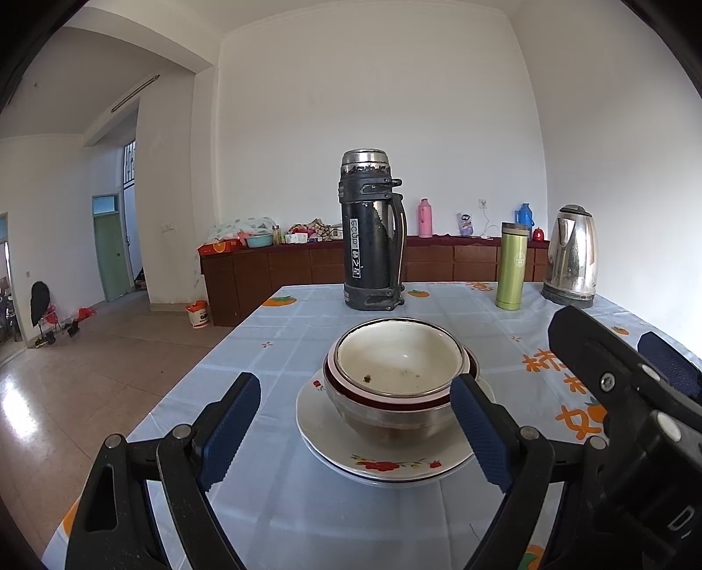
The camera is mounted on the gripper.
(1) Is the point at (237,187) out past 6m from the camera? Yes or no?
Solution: no
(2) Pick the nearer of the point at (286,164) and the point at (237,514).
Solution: point at (237,514)
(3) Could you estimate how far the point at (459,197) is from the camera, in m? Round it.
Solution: 2.3
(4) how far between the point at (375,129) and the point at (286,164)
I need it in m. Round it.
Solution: 1.0
